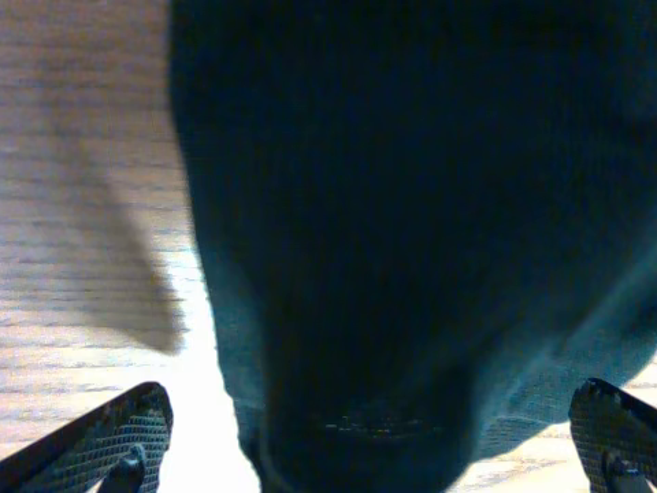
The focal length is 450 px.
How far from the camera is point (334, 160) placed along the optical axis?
0.301 ft

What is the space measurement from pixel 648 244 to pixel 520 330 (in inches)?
1.43

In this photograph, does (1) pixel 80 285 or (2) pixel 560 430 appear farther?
(2) pixel 560 430

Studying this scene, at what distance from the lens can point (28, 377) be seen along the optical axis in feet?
0.359

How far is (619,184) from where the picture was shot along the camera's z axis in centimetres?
9.4

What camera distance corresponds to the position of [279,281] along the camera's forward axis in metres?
0.102

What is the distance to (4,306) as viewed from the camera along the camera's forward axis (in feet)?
0.334

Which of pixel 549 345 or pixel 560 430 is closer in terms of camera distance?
pixel 549 345

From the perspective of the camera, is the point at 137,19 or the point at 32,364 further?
the point at 32,364

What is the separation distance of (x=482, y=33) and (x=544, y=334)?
7.2cm

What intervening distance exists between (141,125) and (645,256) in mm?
115

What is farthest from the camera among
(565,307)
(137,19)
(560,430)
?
(560,430)

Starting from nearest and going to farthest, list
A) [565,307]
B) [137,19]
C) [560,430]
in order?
[137,19]
[565,307]
[560,430]

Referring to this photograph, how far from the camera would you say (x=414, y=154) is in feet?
0.299

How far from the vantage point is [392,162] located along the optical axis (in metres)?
0.092

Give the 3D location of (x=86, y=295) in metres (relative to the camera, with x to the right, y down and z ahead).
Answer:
(-0.052, 0.011, 0.102)

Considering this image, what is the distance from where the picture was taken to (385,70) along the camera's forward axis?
0.279ft

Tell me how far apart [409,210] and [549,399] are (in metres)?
0.073

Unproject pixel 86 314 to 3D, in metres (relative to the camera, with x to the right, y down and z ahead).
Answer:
(-0.053, 0.015, 0.104)

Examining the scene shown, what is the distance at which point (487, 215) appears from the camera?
3.79 inches

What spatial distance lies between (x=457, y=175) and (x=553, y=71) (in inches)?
1.11

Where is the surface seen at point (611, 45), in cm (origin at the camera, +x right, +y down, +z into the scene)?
(5.7, -4.1, 8.4)
